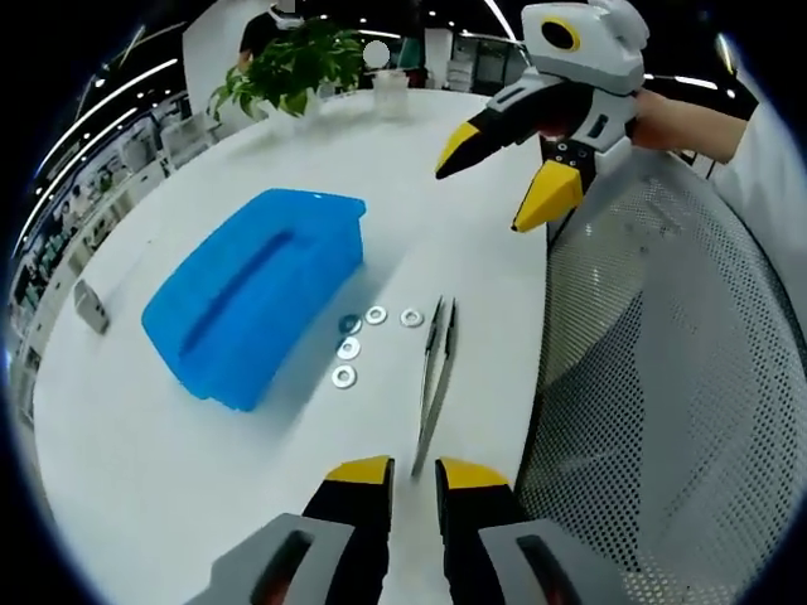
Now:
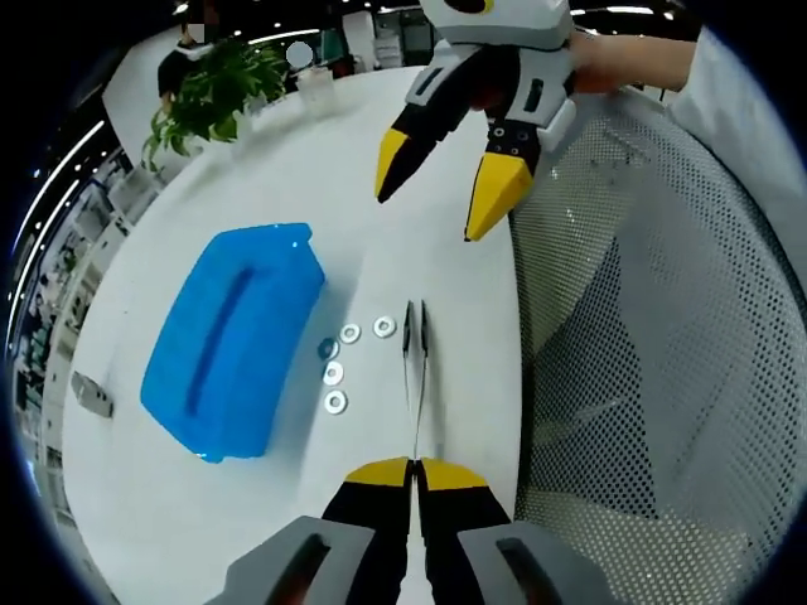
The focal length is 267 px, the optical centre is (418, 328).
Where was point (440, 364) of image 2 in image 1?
[459, 366]
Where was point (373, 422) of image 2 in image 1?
[379, 406]
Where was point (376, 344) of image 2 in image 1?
[399, 332]
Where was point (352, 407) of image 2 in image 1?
[360, 386]
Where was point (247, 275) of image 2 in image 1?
[286, 237]
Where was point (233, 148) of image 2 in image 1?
[297, 123]
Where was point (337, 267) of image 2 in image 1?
[377, 253]
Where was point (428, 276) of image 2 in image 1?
[463, 283]
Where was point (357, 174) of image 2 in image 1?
[413, 177]
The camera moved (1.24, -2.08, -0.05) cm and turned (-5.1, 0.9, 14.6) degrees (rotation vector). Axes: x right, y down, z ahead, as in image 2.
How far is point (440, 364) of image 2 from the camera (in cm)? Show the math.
In image 1: (459, 366)
Lens distortion: small
With the camera's turn undone = (459, 366) rotated by (5.1, -0.9, -14.6) degrees = (460, 331)
Shift in y = 331 − 364 = -33 px
Pixels from centre = 331 − 328 = 3 px
Depth = (focal length × move down − pixels from centre × move ahead) ÷ shift = (267 × (-2.08) − 3 × (-0.05)) ÷ (-33) = (-555.36 − (-0.15)) ÷ (-33) = -555.21 ÷ (-33) = 16.8 cm
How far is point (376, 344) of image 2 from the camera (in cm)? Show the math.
In image 1: (399, 332)
Lens distortion: small
With the camera's turn undone = (399, 332) rotated by (5.1, -0.9, -14.6) degrees = (393, 314)
Shift in y = 314 − 344 = -30 px
Pixels from centre = 314 − 328 = -14 px
Depth = (focal length × move down − pixels from centre × move ahead) ÷ shift = (267 × (-2.08) − (-14) × (-0.05)) ÷ (-30) = (-555.36 − 0.7) ÷ (-30) = -556.06 ÷ (-30) = 18.5 cm
